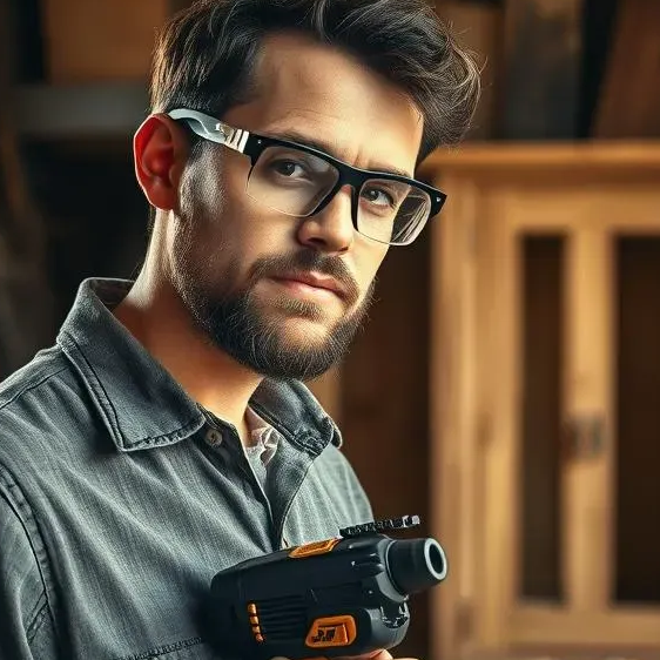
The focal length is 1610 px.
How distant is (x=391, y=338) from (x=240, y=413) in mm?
4109

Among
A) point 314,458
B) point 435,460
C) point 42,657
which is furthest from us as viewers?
point 435,460

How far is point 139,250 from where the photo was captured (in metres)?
6.22

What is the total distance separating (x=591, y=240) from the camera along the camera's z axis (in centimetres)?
493

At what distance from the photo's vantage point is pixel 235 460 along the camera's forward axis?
1.61 metres

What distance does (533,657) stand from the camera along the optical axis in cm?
496

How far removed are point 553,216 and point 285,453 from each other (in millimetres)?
3349

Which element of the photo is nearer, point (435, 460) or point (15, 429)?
point (15, 429)

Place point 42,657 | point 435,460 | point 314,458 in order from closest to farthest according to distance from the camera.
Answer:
1. point 42,657
2. point 314,458
3. point 435,460

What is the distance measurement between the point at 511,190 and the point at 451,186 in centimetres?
19

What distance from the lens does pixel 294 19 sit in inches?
63.6

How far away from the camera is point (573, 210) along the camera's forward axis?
4.96 meters

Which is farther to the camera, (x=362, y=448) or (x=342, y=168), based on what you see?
(x=362, y=448)

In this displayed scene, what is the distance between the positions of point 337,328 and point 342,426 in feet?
13.6

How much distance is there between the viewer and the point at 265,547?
1606mm

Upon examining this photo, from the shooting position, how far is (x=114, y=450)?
150 cm

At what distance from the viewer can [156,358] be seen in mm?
1606

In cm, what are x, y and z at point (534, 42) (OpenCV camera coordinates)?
(69, -97, 546)

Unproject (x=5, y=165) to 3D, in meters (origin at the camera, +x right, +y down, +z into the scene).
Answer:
(-1.13, -0.58, 5.65)

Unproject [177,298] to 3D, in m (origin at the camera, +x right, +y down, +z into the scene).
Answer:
(-0.15, -0.03, 1.63)

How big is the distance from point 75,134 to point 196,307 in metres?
4.21

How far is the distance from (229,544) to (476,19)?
4.13 m
